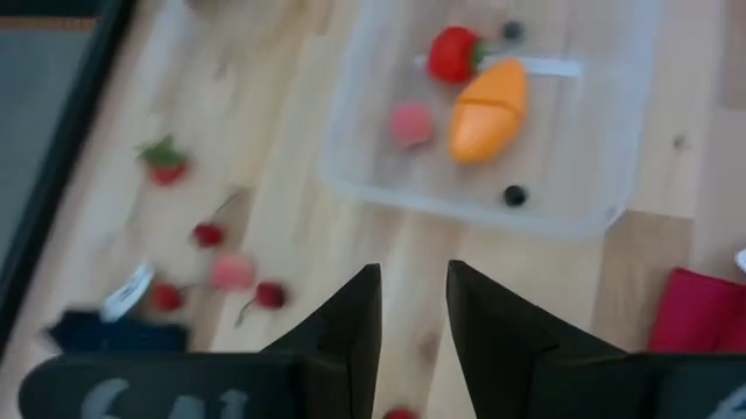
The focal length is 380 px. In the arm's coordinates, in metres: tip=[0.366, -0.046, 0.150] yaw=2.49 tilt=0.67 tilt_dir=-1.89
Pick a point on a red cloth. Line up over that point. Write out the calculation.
Red cloth: pixel (695, 327)
Where the gripper would land: (450, 303)
Error right in the picture ≈ 0.134 m
Error up in the picture ≈ -0.015 m
Picture right, in the arm's axes = (cos(yaw), sin(yaw)) = (cos(2.49), sin(2.49)) = (-0.795, 0.606)
Picture up, in the arm's axes = (-sin(yaw), cos(yaw)) = (-0.606, -0.795)
Move = error right · picture right + error up · picture up = 0.134 · (-0.795, 0.606) + (-0.015) · (-0.606, -0.795) = (-0.097, 0.093) m
Goal = tip + move = (0.366, -0.046) + (-0.097, 0.093) = (0.269, 0.047) m
Length of the move = √((-0.097)² + 0.093²) = 0.134 m
Lined up already (within 0.02 m)? 0.134 ≥ 0.02, so no
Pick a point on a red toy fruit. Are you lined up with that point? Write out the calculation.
Red toy fruit: pixel (455, 58)
Where the gripper would land: (450, 303)
Error right in the picture ≈ 0.014 m
Error up in the picture ≈ 0.166 m
Picture right, in the arm's axes = (cos(yaw), sin(yaw)) = (cos(2.49), sin(2.49)) = (-0.795, 0.606)
Picture up, in the arm's axes = (-sin(yaw), cos(yaw)) = (-0.606, -0.795)
Move = error right · picture right + error up · picture up = 0.014 · (-0.795, 0.606) + 0.166 · (-0.606, -0.795) = (-0.112, -0.123) m
Goal = tip + move = (0.366, -0.046) + (-0.112, -0.123) = (0.254, -0.169) m
Length of the move = √((-0.112)² + (-0.123)²) = 0.166 m
Lined up (within 0.02 m)? 0.166 ≥ 0.02, so no
